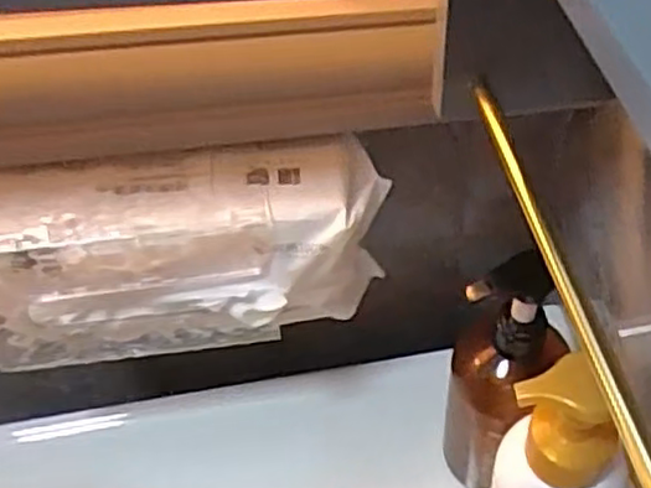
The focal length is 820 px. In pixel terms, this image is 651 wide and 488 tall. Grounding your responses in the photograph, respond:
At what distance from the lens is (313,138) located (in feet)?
1.632

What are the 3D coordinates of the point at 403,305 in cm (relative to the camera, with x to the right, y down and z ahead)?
(6.4, 5.0, 66.9)

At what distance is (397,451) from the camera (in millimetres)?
614

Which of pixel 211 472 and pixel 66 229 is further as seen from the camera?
pixel 211 472

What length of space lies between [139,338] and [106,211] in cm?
9.2

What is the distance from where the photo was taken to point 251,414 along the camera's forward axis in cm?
62.2

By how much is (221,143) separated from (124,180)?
0.058m

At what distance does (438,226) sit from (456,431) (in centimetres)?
16.3

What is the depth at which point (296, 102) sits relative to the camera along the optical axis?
0.479 metres

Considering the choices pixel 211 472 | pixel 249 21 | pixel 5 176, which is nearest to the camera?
pixel 249 21

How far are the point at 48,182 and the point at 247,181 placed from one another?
0.358 ft

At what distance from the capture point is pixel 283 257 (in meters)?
0.480

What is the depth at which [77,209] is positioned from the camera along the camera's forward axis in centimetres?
47.0

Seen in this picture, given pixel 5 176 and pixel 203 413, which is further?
pixel 203 413

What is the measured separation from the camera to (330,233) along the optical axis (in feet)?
1.554

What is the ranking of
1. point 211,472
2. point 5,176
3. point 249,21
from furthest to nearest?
point 211,472 > point 5,176 > point 249,21

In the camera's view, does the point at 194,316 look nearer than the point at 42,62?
No

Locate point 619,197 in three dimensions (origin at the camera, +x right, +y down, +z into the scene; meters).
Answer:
(0.180, -0.029, 0.489)

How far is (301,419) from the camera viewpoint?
620 millimetres

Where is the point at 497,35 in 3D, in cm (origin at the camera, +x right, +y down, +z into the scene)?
(7.9, -9.6, 37.4)

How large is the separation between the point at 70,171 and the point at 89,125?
0.105ft

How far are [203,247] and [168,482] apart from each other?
232mm

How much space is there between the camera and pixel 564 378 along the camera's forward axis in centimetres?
37.9
